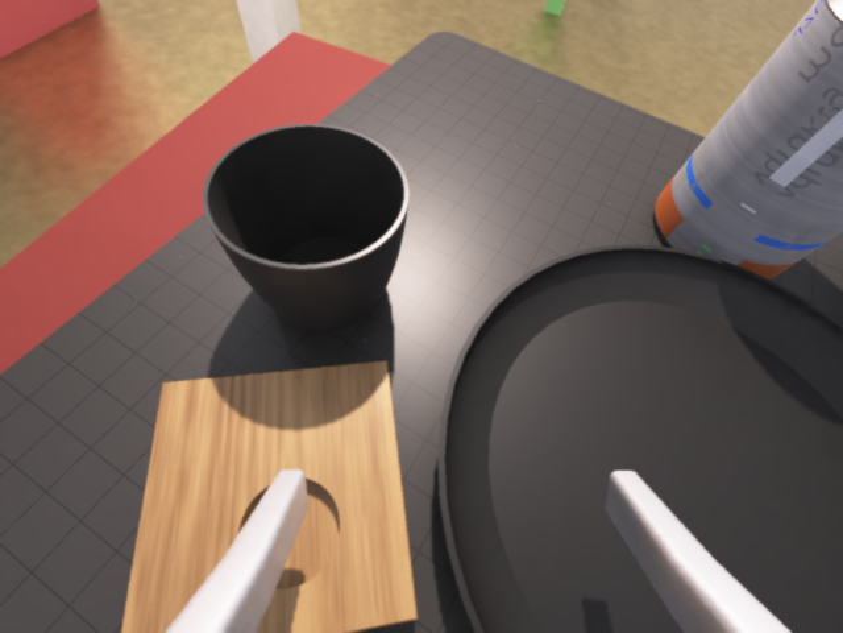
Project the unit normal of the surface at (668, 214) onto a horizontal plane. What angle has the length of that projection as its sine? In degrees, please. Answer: 90
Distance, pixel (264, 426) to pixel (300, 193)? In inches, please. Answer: 3.9
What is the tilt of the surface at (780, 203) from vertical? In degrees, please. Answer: 0
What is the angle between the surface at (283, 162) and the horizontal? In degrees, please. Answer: 86
